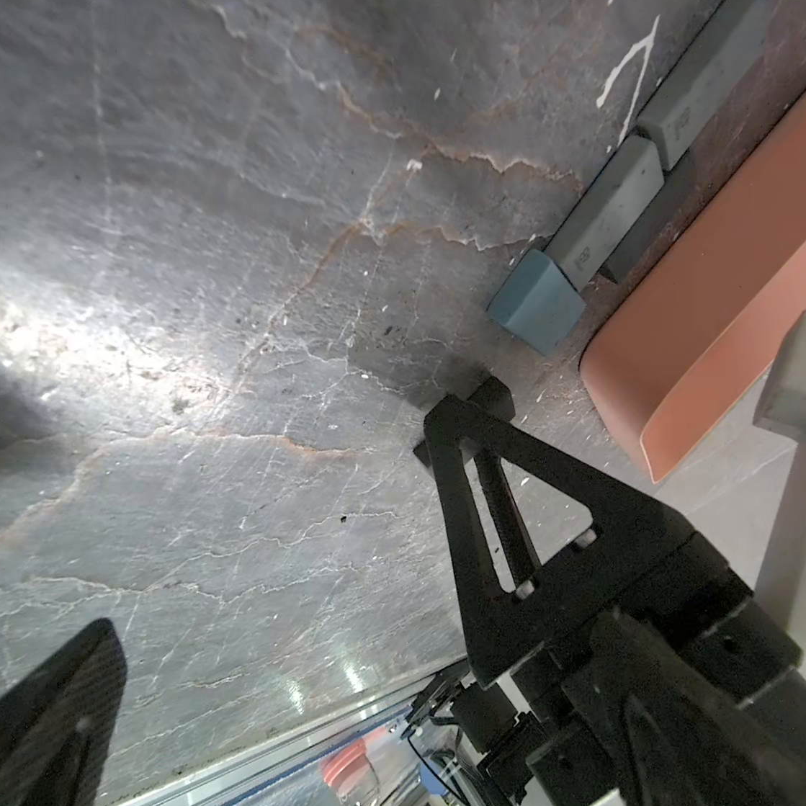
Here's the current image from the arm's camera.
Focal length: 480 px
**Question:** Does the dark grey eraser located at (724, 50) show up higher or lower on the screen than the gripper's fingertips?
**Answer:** Higher.

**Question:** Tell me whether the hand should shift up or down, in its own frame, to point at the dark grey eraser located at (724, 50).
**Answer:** Up.

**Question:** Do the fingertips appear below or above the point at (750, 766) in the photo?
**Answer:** Above.

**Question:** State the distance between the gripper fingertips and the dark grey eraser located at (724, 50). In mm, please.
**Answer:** Approx. 185mm.

